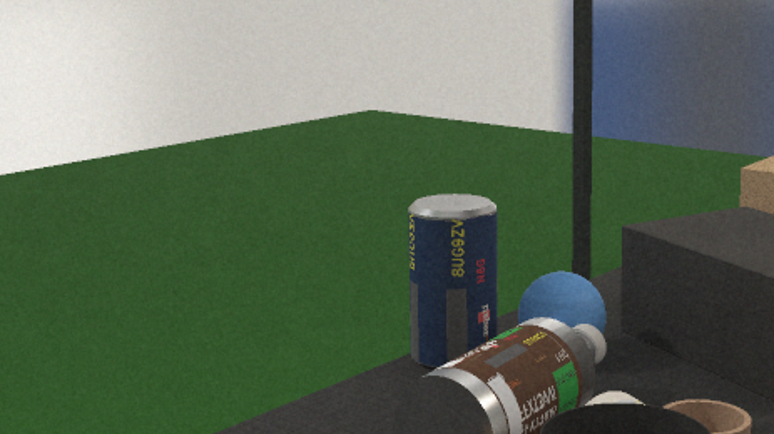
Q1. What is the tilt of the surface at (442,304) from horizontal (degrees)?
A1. 90

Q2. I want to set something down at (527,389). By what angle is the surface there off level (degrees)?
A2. 60

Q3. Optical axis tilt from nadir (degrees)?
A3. 77

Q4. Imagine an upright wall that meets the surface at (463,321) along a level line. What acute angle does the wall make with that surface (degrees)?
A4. 0

